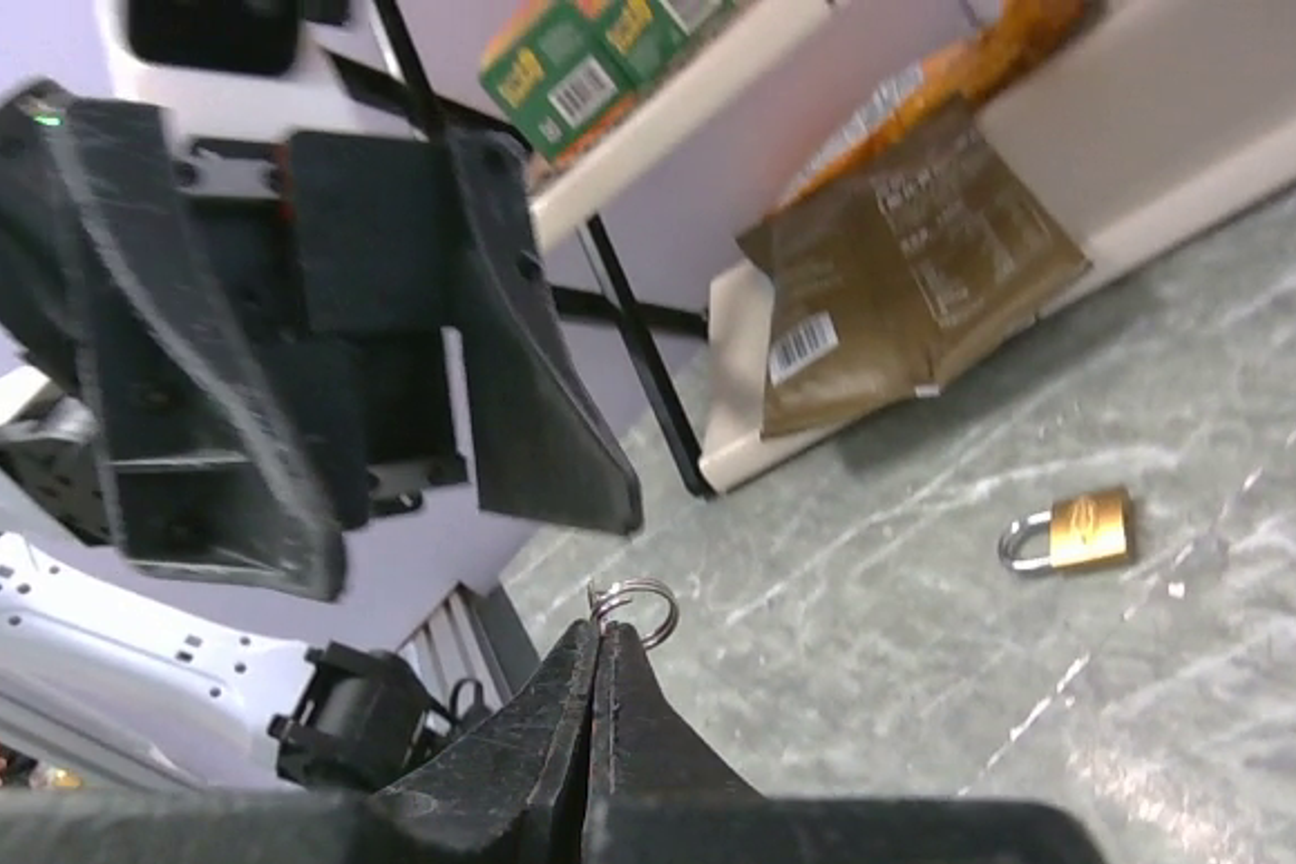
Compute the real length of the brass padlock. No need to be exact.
About 6 centimeters.
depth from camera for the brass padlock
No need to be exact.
About 38 centimeters.
